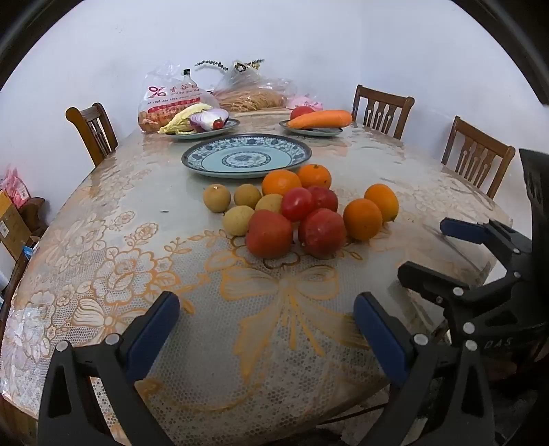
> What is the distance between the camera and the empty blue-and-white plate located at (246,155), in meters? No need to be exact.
0.29 meters.
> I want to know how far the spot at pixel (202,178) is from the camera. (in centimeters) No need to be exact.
24 centimeters.
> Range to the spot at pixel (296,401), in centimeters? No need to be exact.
7 centimeters.
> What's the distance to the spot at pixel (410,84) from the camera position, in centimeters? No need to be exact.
83 centimeters.
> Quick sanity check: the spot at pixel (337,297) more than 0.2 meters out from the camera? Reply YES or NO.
NO.
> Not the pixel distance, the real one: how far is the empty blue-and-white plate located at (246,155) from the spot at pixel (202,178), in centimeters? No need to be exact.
8 centimeters.
